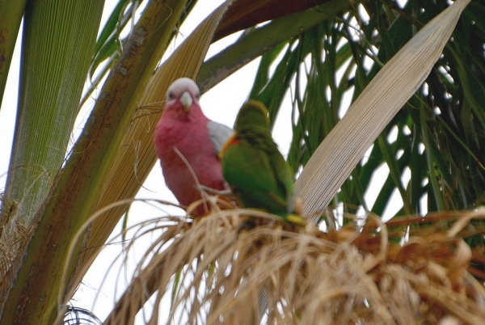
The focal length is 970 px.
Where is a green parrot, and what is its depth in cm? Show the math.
Pixel: (257, 164)
Edge pixels: (241, 107), (272, 213)
Span in pixels = sqrt((272 - 241)^2 + (213 - 107)^2) = 110 px
Physical span ≈ 16.5 cm
Distance = focal length * physical span / span in pixels = 970 * 16.5 / 110 = 145.5 cm
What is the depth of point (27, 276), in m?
1.43
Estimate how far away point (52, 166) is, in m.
1.70
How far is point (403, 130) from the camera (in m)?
1.98
